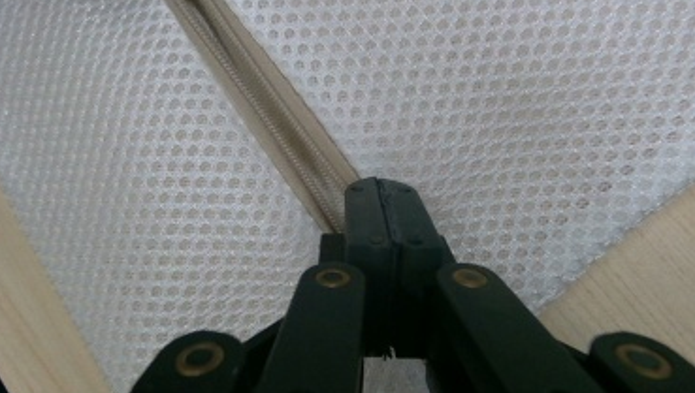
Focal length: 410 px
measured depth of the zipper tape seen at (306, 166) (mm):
117
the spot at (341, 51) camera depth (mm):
117
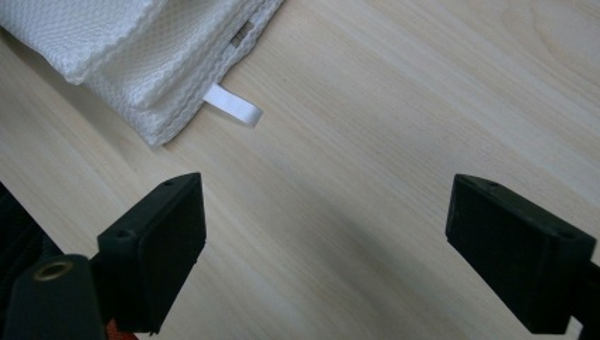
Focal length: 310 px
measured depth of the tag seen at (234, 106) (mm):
170
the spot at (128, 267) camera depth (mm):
62
